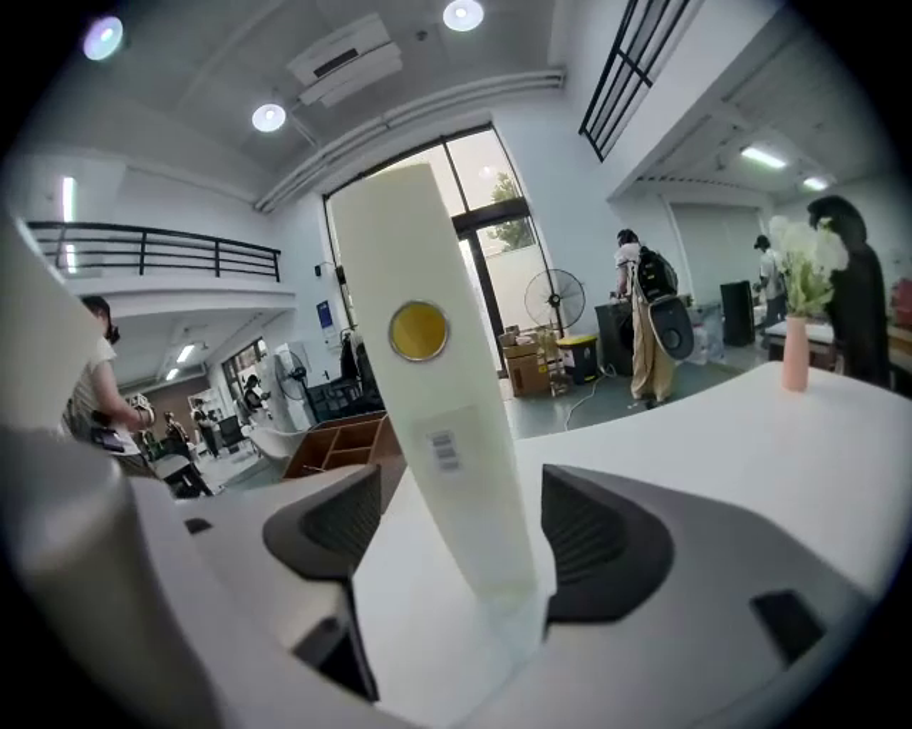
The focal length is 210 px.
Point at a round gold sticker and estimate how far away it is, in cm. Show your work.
Pixel: (421, 332)
Edges: (389, 331), (448, 331)
Span in pixels = 448 - 389 = 59 px
Physical span: about 2.8 cm
Distance = focal length * physical span / span in pixels = 210 * 2.8 / 59 = 10.0 cm
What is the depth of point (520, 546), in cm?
11.9
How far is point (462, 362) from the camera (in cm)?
10.0
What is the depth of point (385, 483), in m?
0.302
